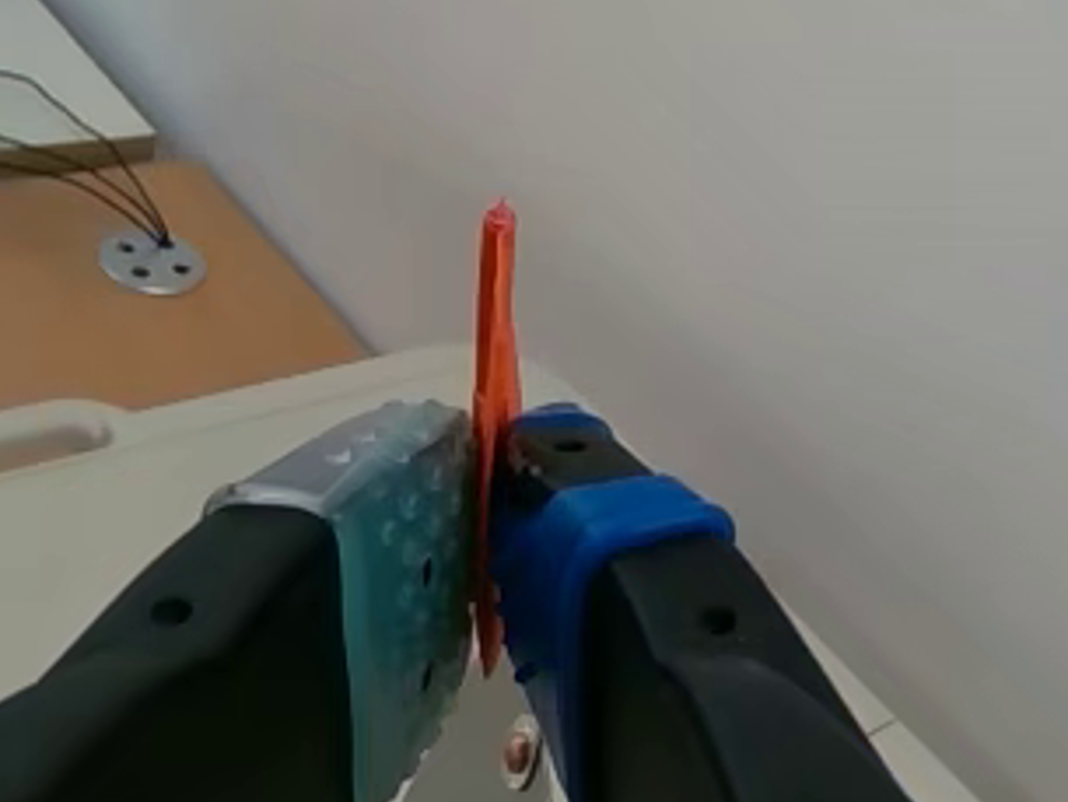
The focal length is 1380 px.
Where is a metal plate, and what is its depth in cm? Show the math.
Location: (145, 267)
Edge pixels: (99, 253), (205, 276)
Span in pixels = √((205 − 99)² + (276 − 253)²) = 108 px
Actual span ≈ 7.5 cm
Depth = focal length × actual span ÷ span in pixels = 1380 × 7.5 ÷ 108 = 95.8 cm
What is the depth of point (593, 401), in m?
0.854
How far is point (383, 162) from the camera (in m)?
0.940
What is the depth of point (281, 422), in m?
0.582
